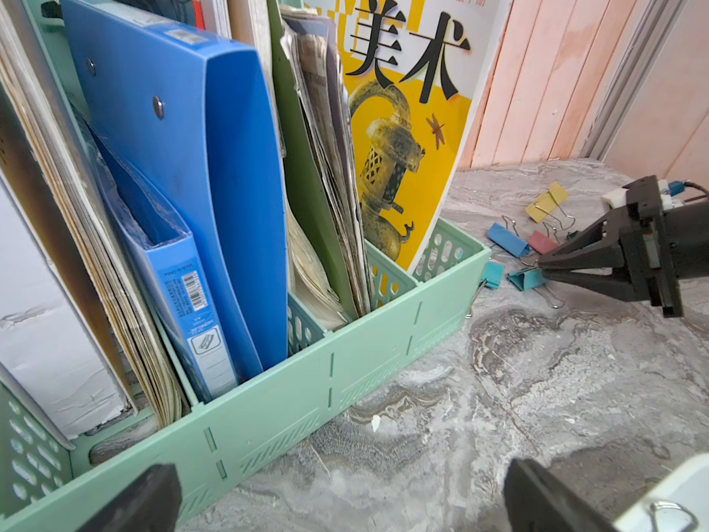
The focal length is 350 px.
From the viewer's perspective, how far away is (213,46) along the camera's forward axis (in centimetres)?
11.1

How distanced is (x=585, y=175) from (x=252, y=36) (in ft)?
2.203

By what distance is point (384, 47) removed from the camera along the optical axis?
0.279 meters

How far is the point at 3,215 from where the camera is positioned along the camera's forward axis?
5.69 inches

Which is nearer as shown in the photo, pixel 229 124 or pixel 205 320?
pixel 229 124

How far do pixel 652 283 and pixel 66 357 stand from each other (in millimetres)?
431

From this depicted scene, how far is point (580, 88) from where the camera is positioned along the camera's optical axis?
0.661 m

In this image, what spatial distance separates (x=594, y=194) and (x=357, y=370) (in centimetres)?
54.9

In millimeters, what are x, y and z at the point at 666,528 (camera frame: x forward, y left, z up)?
(168, -149, -118)

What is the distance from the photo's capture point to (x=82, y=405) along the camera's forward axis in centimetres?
21.4

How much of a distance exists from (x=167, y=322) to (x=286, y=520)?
0.136 meters

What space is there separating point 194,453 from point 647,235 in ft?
1.155

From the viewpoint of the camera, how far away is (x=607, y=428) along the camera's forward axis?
10.88 inches

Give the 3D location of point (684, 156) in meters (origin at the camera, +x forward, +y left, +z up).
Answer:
(0.611, -0.555, 0.172)

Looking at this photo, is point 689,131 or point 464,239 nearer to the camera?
point 464,239

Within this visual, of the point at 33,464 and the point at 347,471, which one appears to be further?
the point at 347,471

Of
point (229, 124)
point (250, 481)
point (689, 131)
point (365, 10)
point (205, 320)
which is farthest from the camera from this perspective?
point (689, 131)

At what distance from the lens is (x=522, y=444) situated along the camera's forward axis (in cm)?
26.0

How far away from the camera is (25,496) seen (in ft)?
0.495

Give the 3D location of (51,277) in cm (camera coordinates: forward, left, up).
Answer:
(16.8, 15.2, -0.5)

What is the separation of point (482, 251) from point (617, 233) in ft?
0.394

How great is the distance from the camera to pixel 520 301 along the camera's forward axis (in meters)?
0.377

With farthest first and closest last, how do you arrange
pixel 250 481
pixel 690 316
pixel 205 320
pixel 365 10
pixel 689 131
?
1. pixel 689 131
2. pixel 690 316
3. pixel 365 10
4. pixel 250 481
5. pixel 205 320
